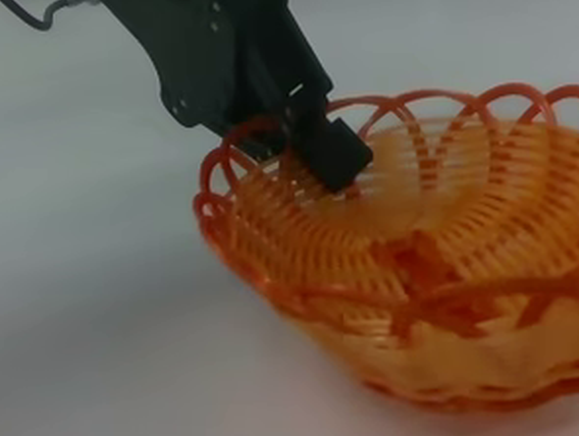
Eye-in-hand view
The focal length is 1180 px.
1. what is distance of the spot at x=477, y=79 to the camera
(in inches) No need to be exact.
~23 in
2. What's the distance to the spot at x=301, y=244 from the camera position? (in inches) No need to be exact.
~15 in
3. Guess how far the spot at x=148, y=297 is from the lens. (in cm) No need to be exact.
~41 cm
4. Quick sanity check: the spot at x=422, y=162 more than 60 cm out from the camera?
No
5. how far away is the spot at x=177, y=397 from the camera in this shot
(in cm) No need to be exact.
~35 cm
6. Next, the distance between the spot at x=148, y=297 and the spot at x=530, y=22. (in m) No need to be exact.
~0.33 m
